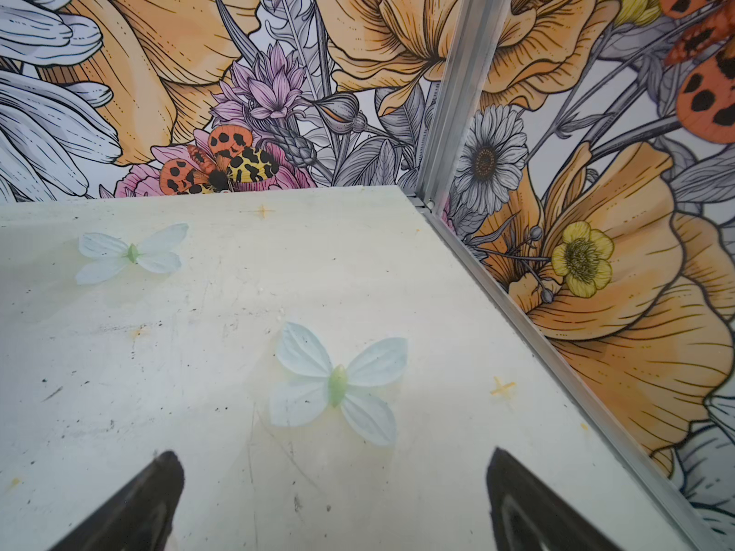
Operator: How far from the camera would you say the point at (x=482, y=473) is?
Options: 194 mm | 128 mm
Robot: 194 mm
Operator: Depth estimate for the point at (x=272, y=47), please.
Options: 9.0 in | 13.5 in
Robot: 13.5 in
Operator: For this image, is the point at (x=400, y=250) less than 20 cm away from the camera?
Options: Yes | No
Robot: No
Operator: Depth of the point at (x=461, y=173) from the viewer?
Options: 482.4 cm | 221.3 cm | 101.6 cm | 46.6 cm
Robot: 46.6 cm
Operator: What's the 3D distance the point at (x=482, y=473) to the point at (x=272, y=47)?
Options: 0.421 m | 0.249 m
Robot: 0.421 m
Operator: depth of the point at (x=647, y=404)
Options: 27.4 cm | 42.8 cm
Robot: 27.4 cm
